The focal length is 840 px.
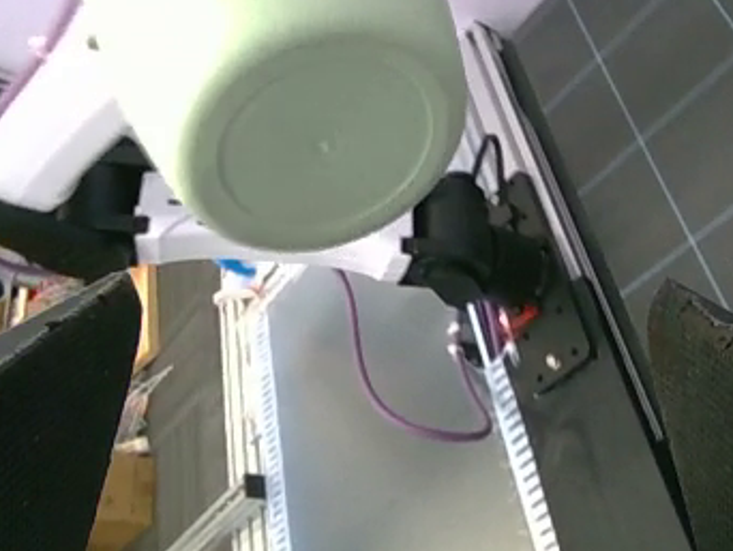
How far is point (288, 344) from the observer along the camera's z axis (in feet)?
3.483

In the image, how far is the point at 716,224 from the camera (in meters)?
0.581

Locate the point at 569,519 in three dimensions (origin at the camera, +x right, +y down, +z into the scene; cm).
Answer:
(15.0, 17.9, 63.1)

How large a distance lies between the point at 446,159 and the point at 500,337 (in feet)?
1.965

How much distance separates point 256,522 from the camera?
1.011 m

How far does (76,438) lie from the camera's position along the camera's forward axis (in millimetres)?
122

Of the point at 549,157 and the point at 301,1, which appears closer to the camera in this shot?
the point at 301,1

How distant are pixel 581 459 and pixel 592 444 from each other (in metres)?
0.014

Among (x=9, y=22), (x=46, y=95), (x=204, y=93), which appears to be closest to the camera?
(x=204, y=93)

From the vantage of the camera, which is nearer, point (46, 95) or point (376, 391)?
point (46, 95)

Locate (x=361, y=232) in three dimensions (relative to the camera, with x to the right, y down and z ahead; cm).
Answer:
(-0.1, -0.8, 15.8)

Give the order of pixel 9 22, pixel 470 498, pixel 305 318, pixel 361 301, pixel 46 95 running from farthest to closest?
pixel 305 318 > pixel 361 301 > pixel 9 22 > pixel 470 498 > pixel 46 95

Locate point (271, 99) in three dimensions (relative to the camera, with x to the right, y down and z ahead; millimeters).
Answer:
(-15, -27, 128)

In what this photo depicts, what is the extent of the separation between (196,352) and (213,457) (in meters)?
0.516

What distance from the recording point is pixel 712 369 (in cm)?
11.4

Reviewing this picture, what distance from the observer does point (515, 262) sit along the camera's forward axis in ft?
2.214

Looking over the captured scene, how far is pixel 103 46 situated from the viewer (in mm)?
150

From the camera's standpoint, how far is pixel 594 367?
0.641 m

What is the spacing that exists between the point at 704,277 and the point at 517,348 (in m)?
0.179

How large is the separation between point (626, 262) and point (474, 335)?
17.4 cm

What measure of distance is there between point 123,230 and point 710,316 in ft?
1.644

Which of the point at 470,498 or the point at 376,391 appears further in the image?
the point at 376,391

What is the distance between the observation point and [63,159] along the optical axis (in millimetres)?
493
